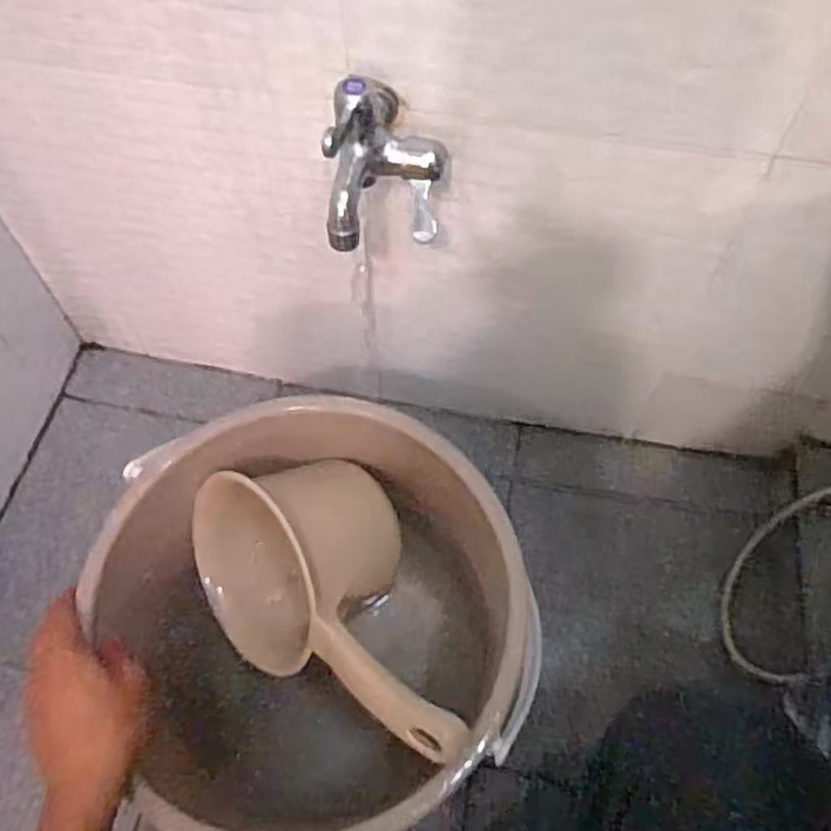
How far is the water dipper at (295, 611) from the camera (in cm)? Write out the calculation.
Endpoints: (333, 460), (436, 764)
Physical size ≈ 23.4 cm
Size in pixels = √((436 - 333)² + (764 - 460)²) = 321 px
Focal length ≈ 750 px
Depth = focal length · physical size / size in pixels = 750 · 23.4 / 321 = 54.7 cm
